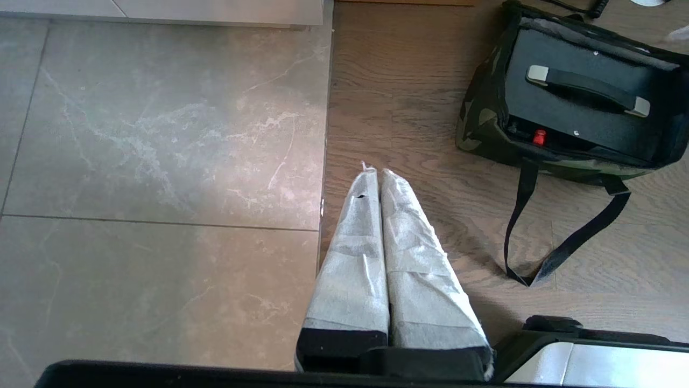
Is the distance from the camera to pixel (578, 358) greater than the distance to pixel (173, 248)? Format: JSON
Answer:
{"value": false}
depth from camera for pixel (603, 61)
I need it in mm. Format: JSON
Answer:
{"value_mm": 565}
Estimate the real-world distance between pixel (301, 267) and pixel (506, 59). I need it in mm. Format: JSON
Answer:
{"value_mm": 496}
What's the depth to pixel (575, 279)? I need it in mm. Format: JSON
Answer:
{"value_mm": 640}
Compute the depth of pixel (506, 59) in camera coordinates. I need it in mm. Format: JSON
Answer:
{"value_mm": 561}
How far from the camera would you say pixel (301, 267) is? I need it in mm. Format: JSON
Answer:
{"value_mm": 637}
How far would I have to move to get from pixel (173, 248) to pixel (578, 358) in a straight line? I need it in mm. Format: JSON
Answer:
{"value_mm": 637}
